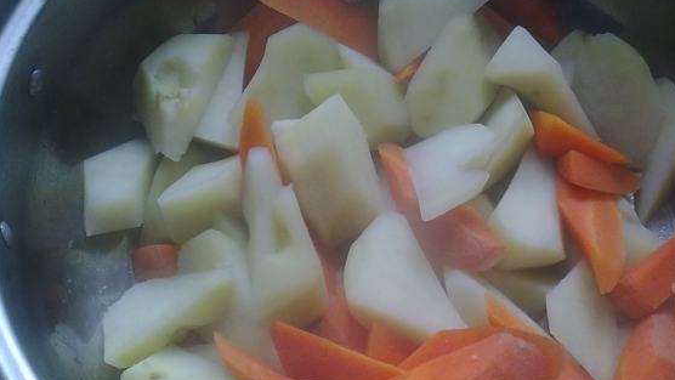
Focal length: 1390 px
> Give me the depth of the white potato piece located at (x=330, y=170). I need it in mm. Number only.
449
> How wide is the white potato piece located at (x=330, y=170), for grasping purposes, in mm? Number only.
27
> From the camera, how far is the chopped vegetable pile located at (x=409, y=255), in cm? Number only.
44.5
